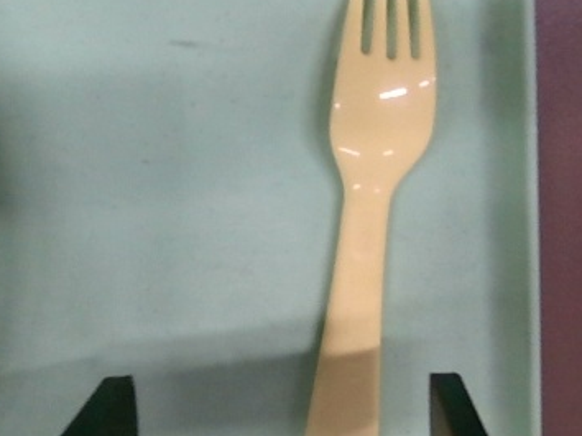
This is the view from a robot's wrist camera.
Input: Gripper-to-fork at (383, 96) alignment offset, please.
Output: 1.0 in right; 3.0 in up
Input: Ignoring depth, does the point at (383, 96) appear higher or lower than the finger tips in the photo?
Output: higher
